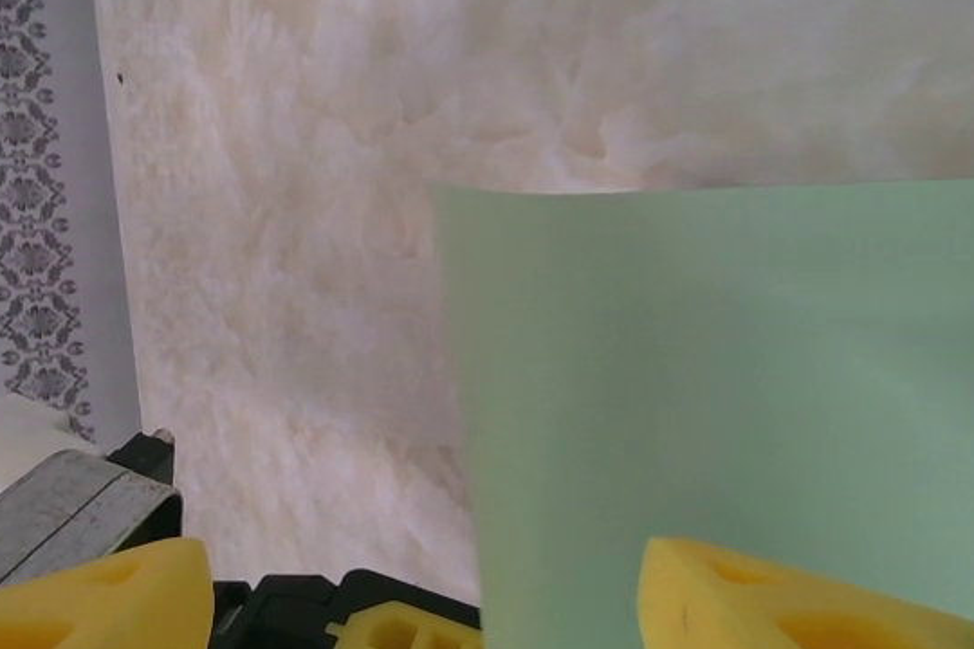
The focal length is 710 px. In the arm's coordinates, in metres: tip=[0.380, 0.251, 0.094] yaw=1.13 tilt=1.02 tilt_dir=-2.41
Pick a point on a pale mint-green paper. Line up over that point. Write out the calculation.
Pale mint-green paper: pixel (756, 368)
Spot straight below the gripper: (766, 458)
Offset right in the picture ≈ -0.004 m
Offset up in the picture ≈ 0.017 m
Picture right, in the arm's axes = (cos(yaw), sin(yaw)) = (cos(1.13), sin(1.13)) = (0.427, 0.904)
Picture up, in the arm's axes = (-sin(yaw), cos(yaw)) = (-0.904, 0.427)
Move = offset right × picture right + offset up × picture up = -0.004 × (0.427, 0.904) + 0.017 × (-0.904, 0.427) = (-0.017, 0.004) m
Goal = tip + move = (0.380, 0.251) + (-0.017, 0.004) = (0.363, 0.255) m
Distance to move = √((-0.017)² + 0.004²) = 0.017 m
Lined up to begin with (within 0.02 m)? 0.017 < 0.02, so yes
